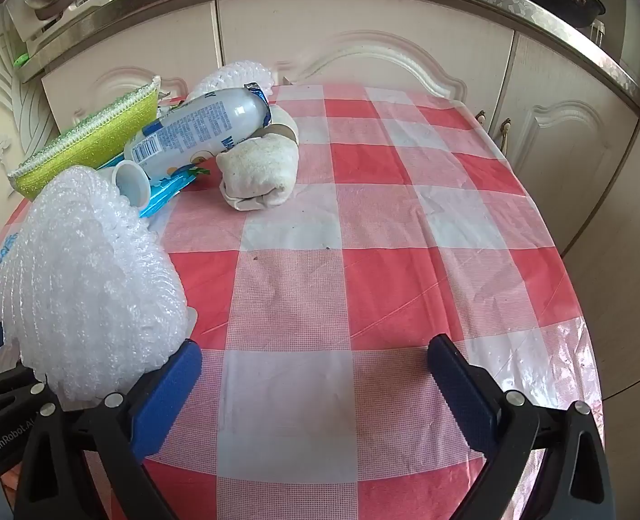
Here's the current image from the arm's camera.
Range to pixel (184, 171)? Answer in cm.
Roughly 16.7 cm.
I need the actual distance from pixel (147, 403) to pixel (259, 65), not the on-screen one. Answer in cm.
Roughly 26.8 cm.
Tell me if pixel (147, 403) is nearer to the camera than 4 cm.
No.
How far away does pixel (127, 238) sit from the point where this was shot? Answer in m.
Roughly 0.083 m.
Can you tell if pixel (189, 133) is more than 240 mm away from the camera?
No.
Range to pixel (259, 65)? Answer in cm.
Roughly 20.8 cm.
